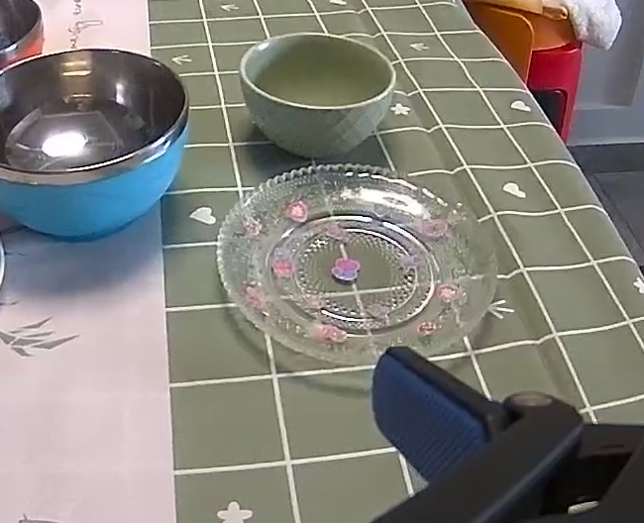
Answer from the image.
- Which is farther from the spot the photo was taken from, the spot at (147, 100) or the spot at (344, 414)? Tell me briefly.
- That would be the spot at (147, 100).
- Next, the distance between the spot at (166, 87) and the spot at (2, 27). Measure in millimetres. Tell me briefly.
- Around 170 millimetres, point to point.
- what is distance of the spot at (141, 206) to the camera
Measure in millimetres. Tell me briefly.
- Somewhere near 385 millimetres.
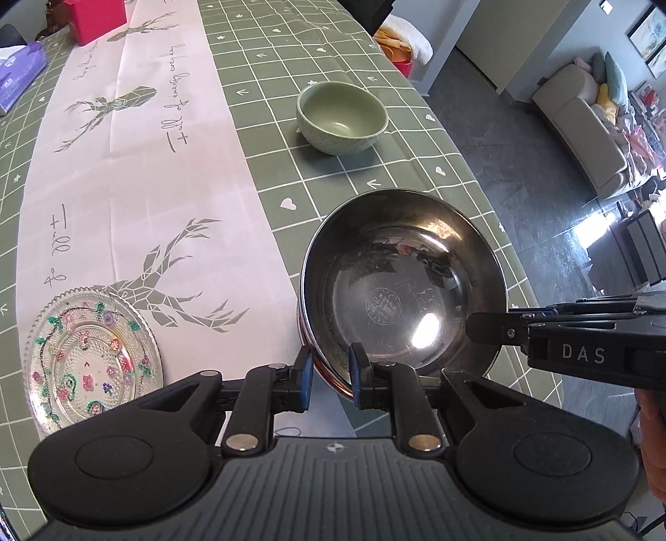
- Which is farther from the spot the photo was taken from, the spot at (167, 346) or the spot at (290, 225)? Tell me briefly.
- That would be the spot at (290, 225).
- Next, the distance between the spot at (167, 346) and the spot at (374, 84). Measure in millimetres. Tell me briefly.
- Around 434 millimetres, point to point.
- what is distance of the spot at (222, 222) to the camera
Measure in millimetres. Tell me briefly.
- Somewhere near 277 millimetres.
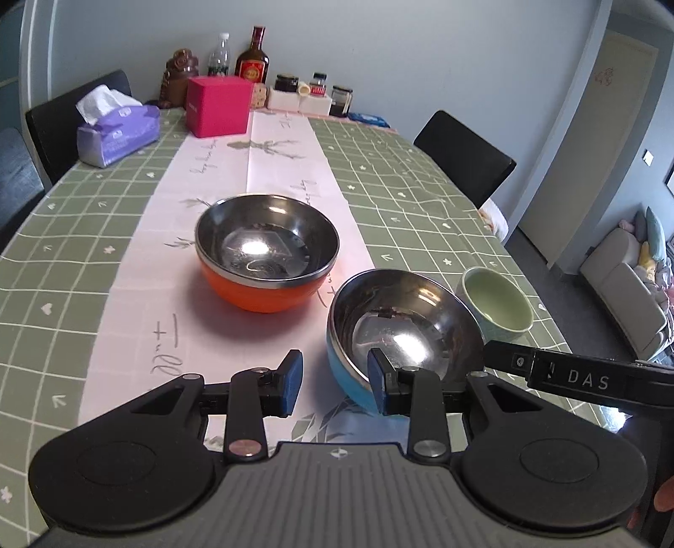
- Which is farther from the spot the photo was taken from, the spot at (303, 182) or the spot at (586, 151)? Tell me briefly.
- That would be the spot at (586, 151).
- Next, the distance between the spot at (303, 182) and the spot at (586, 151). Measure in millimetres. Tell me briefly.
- Around 2509 millimetres, point to point.
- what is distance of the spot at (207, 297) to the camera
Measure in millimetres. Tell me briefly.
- Somewhere near 288 millimetres.
